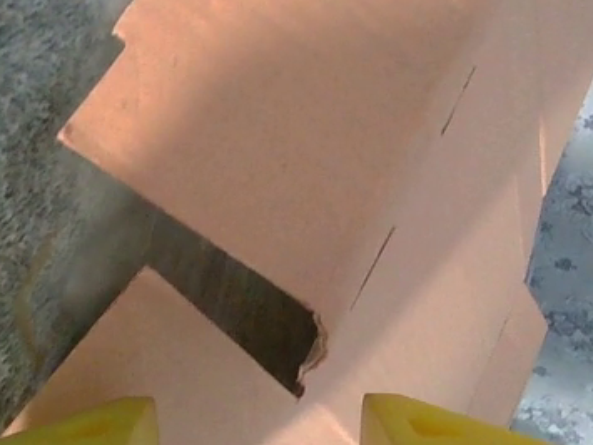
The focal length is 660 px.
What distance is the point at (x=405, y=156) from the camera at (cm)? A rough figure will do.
10 cm.
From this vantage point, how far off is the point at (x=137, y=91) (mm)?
81 mm.
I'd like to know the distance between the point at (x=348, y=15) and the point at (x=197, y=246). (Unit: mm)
45 mm.
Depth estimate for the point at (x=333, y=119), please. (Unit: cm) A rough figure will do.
9 cm.
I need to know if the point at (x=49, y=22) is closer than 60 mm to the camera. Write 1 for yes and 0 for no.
0
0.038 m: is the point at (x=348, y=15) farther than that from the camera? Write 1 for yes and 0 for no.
1
